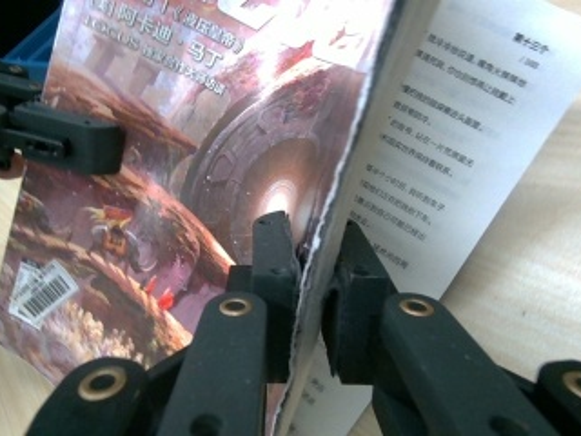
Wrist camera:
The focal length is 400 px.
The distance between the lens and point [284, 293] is seven centimetres.
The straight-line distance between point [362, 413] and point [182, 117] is thirteen centimetres.
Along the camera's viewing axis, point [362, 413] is fifteen centimetres out.
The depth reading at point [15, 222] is twenty centimetres.
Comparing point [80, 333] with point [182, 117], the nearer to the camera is point [182, 117].
